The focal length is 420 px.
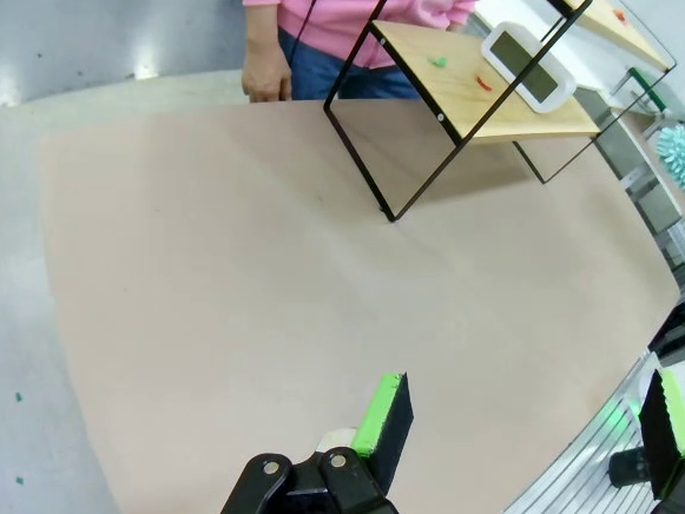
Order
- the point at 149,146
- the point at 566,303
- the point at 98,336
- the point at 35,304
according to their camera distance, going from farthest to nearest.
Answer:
1. the point at 35,304
2. the point at 566,303
3. the point at 149,146
4. the point at 98,336

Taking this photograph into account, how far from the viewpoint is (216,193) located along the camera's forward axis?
49.9 centimetres

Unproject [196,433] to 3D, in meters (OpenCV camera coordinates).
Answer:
(-0.130, 0.154, 0.339)

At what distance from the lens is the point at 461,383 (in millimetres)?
532

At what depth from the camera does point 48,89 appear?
51.69 inches

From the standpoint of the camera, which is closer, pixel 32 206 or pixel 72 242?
pixel 72 242

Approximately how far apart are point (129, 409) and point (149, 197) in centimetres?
23.7

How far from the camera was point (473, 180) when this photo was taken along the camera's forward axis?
2.689 ft

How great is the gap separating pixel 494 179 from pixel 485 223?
0.446 feet

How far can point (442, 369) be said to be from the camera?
1.737ft

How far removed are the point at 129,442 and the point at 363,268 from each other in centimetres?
35.8

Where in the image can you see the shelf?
[495,104]

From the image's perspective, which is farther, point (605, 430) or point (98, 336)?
point (605, 430)

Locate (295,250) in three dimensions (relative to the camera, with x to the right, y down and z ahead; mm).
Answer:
(-58, -8, 516)

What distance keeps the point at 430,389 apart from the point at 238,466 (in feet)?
0.852

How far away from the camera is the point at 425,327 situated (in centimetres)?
55.6

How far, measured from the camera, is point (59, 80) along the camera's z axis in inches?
53.62

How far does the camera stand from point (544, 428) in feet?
1.808
